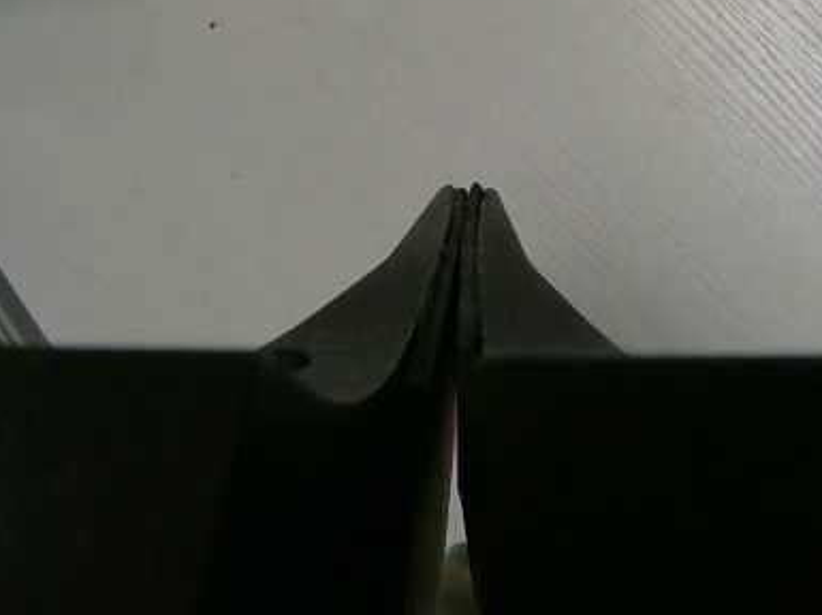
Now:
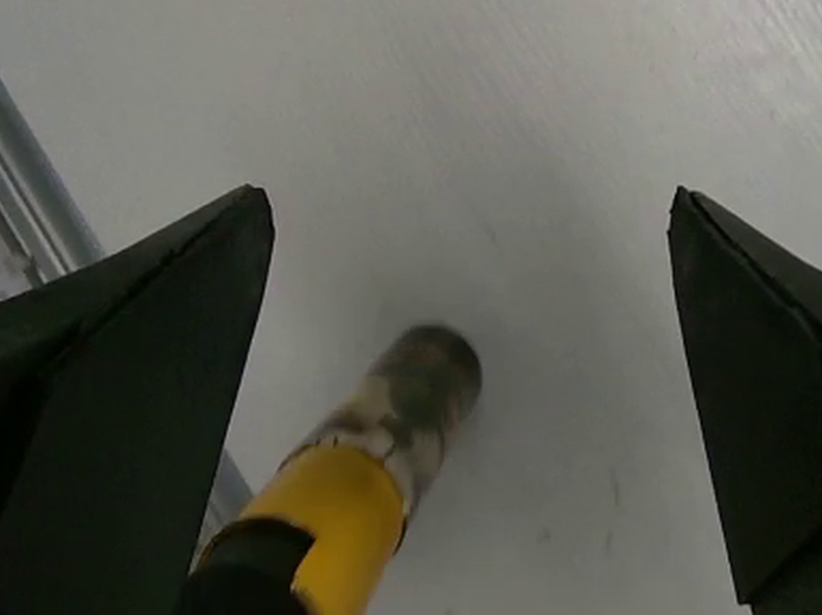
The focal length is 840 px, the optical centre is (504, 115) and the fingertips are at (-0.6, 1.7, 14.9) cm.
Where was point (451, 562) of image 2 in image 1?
out of view
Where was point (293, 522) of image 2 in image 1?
out of view
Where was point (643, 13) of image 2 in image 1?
[612, 189]
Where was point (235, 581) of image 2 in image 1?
out of view
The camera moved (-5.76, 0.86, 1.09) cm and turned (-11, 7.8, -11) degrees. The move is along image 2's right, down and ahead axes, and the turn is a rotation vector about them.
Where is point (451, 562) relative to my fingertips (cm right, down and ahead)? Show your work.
In image 1: out of view, so can't triangulate
Depth ≈ 35.4 cm
Right of the camera ≈ -2.3 cm
Down from the camera ≈ 19.1 cm
Offset = (right, down, depth) − fingertips = (-2.3, 19.1, 35.4) − (-0.6, 1.7, 14.9) = (-1.7, 17.4, 20.5) cm
Would closing now pinch that exact spot? no
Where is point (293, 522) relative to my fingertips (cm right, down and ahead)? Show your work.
In image 1: out of view, so can't triangulate
Depth ≈ 20.0 cm
Right of the camera = (x − centre x) × depth ÷ focal length = (293 − 504) × 20.0 ÷ 840 = -5.0 cm
Down from the camera = (y − centre y) × depth ÷ focal length = (522 − 115) × 20.0 ÷ 840 = 9.7 cm
Offset = (right, down, depth) − fingertips = (-5.0, 9.7, 20.0) − (-0.6, 1.7, 14.9) = (-4.4, 8.0, 5.1) cm
Would closing now pinch that exact spot? no
